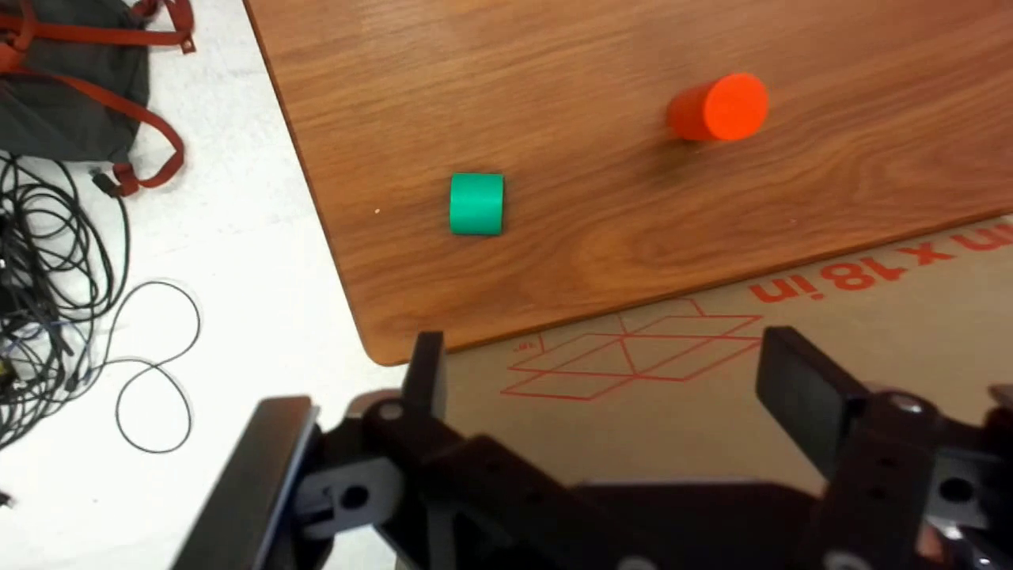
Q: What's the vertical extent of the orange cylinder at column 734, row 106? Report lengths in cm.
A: 6.4 cm.
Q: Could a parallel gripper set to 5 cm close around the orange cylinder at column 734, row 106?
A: Yep.
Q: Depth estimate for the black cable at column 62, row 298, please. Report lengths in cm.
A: 112.1 cm.
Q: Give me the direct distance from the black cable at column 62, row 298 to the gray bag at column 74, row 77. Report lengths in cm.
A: 43.9 cm.
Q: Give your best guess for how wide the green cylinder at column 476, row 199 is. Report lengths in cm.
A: 2.9 cm.
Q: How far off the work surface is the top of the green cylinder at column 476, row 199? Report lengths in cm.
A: 2.4 cm.
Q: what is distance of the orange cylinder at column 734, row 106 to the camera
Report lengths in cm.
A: 26.8 cm.
